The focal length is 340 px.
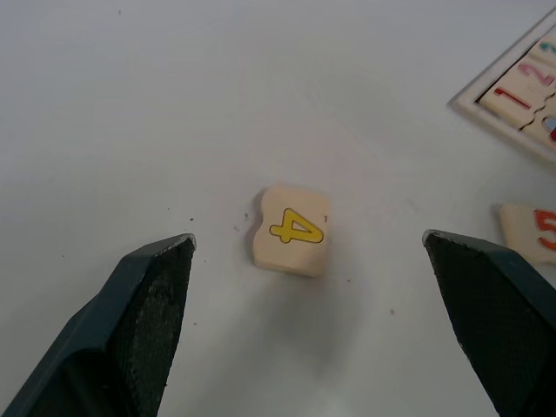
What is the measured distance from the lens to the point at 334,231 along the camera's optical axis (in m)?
0.139

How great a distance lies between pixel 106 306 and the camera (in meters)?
0.060

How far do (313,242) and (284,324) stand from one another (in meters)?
0.033

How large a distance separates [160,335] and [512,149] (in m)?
0.191

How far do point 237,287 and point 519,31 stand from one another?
0.274 metres

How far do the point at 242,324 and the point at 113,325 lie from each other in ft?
0.209

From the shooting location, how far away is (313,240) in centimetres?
13.3

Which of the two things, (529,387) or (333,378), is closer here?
(529,387)

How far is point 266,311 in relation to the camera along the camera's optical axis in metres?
0.119

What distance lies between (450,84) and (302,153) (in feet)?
0.364

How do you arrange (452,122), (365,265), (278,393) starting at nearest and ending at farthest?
(278,393) → (365,265) → (452,122)

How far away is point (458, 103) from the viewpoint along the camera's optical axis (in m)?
0.192

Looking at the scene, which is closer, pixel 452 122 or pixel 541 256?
pixel 541 256

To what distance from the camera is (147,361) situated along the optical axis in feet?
0.218

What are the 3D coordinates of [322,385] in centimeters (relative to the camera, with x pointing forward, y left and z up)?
(10.8, -1.4, -5.6)

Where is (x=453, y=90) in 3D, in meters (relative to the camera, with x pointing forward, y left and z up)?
(0.199, -0.103, 0.069)

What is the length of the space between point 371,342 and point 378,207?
0.186 feet

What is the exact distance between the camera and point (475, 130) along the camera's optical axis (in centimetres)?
18.3

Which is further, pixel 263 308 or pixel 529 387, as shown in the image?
pixel 263 308

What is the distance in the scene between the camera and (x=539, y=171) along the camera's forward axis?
0.171 m

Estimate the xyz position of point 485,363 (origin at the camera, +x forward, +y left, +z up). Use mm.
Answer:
(73, -45, -34)

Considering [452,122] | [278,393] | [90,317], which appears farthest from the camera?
[452,122]

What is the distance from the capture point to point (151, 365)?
68 millimetres
